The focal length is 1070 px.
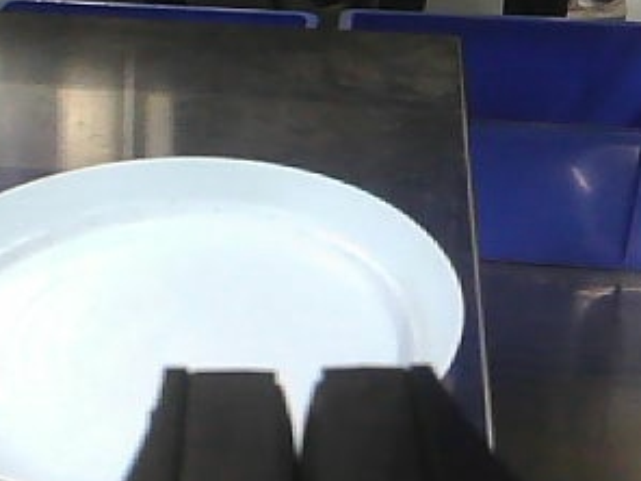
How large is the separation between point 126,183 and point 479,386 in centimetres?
16.1

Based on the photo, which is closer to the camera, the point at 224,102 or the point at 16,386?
the point at 16,386

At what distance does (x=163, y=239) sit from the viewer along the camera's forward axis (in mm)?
400

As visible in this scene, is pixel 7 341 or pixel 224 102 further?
pixel 224 102

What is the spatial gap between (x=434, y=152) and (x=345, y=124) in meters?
0.05

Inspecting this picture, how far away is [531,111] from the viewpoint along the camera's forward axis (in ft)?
4.48

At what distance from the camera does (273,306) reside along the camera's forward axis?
1.207 feet

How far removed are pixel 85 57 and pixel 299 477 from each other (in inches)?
19.32

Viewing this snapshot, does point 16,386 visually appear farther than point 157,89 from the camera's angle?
No

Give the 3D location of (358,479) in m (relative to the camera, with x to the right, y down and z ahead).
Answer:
(0.003, 0.021, 0.096)

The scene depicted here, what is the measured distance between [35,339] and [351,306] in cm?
10.6

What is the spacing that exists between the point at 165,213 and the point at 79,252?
0.04m

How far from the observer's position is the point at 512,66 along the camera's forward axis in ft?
4.39

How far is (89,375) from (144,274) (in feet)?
0.18

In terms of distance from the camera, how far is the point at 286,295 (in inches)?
14.72

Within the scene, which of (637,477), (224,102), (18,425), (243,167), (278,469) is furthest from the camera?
(637,477)

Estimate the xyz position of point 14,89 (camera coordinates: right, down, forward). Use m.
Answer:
(-0.152, -0.075, 0.523)

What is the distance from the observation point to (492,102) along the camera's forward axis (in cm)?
136.1

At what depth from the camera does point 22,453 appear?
0.31 metres

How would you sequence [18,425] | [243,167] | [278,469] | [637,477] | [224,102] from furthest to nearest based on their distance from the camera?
1. [637,477]
2. [224,102]
3. [243,167]
4. [18,425]
5. [278,469]

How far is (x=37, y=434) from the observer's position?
1.032 feet

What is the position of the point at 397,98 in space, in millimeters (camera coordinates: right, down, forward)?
(38, -71, 528)

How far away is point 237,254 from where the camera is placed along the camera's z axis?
1.292 ft
